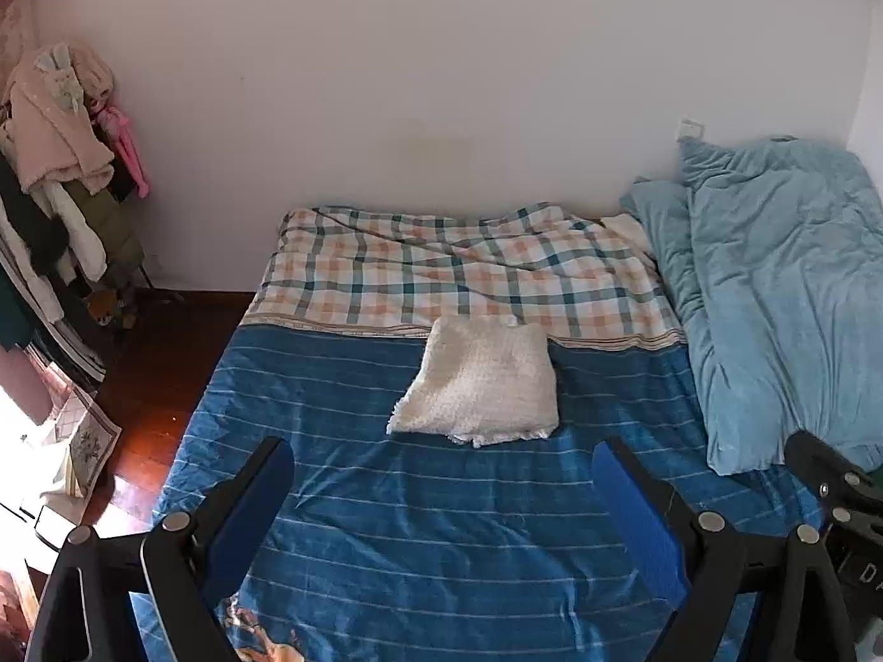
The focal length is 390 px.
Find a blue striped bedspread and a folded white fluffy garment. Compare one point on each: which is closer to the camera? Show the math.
Blue striped bedspread: pixel (439, 532), depth ≈ 62.3 cm
Folded white fluffy garment: pixel (480, 382), depth ≈ 76.1 cm
Depths: 62.3 < 76.1
Closer to the camera: blue striped bedspread
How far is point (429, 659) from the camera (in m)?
0.47
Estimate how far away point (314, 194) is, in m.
1.24
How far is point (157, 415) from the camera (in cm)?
123.2
